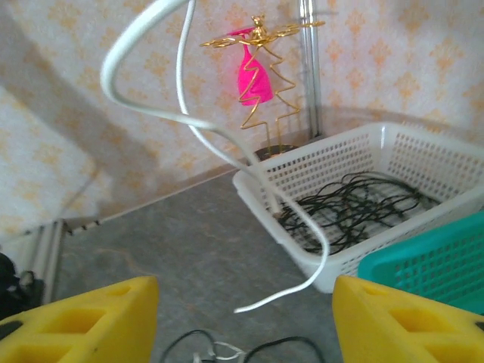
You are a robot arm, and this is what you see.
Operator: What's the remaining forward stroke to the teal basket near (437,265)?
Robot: Approximately 7.0 inches.
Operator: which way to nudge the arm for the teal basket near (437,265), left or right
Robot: Right.
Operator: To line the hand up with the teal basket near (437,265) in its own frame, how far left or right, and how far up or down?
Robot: 8.3 inches right / 6.0 inches down.
